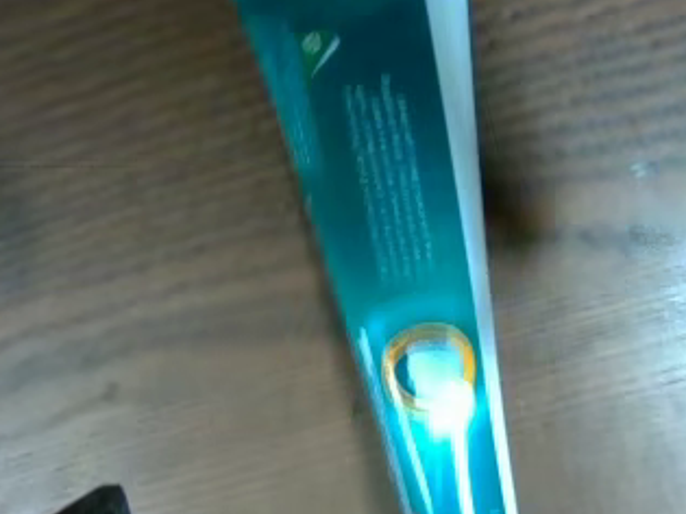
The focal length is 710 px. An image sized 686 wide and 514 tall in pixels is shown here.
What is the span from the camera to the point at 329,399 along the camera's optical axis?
0.442 ft

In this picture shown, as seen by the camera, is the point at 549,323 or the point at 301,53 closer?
the point at 301,53

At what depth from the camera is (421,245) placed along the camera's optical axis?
4.01 inches

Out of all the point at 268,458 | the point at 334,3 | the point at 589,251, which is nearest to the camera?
the point at 334,3

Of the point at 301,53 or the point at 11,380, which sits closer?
the point at 301,53

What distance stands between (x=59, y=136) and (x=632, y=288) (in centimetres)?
9.9

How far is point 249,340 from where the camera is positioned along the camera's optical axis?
0.130 m

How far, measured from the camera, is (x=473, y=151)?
101 millimetres

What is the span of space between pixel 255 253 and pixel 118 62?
0.120 feet

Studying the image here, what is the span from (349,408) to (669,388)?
0.061 meters

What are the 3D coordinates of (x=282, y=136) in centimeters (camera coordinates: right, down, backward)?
(-0.9, -1.9, -11.3)

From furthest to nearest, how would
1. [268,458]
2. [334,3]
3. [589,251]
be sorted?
[268,458], [589,251], [334,3]

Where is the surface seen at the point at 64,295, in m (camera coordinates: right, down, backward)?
(-0.048, 0.007, -0.129)

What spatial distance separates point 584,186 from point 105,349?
9.0 centimetres

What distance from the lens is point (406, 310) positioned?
0.105 metres

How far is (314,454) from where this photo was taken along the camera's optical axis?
0.141 meters

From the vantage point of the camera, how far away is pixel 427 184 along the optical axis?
3.90 inches

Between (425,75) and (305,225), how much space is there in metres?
0.035

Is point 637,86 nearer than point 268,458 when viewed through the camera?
Yes

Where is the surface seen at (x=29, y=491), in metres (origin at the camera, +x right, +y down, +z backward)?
(-0.064, 0.048, -0.149)

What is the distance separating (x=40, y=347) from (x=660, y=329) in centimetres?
11.3

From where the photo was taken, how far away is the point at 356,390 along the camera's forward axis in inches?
5.25

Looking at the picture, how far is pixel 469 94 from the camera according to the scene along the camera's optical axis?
9.9 cm
